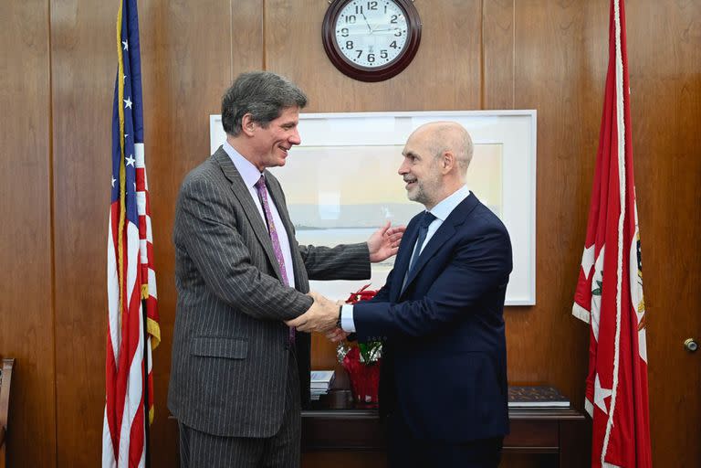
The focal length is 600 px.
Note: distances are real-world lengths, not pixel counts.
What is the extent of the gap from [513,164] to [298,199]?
1034 mm

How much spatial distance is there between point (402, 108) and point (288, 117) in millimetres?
866

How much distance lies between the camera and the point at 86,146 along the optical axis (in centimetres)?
287

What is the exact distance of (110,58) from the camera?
2.85 m

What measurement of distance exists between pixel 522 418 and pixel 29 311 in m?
2.33

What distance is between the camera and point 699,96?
9.19 feet

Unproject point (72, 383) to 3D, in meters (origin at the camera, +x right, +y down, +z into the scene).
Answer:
(-1.35, 0.72, 2.92)

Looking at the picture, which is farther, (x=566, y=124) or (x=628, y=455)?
(x=566, y=124)

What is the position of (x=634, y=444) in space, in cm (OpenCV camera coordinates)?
(114, 84, 240)

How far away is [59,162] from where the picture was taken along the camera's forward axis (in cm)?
288

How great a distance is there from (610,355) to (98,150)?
8.10 ft

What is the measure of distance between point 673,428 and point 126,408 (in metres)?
2.49

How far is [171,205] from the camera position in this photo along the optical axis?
2.89 m

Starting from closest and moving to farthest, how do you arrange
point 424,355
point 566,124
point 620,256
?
point 424,355, point 620,256, point 566,124

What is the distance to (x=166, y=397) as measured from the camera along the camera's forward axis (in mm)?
2930

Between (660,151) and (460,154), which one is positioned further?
(660,151)

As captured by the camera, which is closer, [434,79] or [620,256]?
[620,256]

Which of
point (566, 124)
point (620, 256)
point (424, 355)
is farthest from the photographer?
point (566, 124)

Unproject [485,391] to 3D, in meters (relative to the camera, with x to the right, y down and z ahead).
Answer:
(0.44, 0.52, 1.99)

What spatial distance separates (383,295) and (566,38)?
1519mm

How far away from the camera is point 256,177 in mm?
2148

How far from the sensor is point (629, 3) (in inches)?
110

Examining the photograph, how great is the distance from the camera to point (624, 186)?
242 cm
